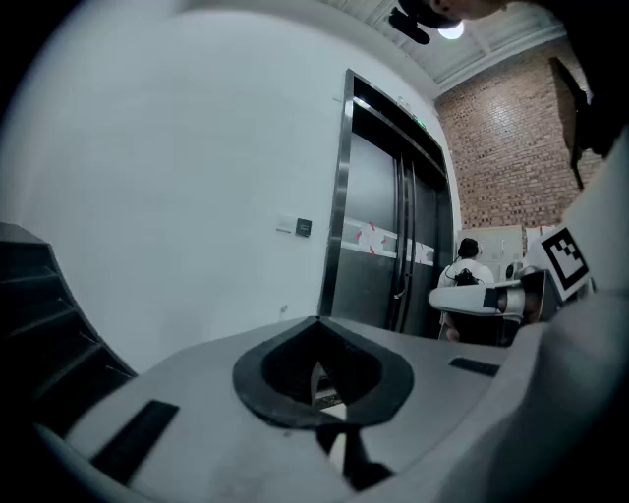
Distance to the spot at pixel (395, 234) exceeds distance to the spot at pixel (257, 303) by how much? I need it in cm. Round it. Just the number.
71
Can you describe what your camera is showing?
A fisheye view past a pale gripper shows a white wall with a metal-framed double door, a brick wall to the right, and a person in a white top near the doorway.
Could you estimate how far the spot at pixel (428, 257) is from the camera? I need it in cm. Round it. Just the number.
169
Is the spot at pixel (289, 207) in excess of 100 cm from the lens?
no
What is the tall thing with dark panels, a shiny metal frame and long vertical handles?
A double door
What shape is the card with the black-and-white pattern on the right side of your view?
Square
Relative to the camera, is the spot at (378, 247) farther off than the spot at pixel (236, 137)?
yes
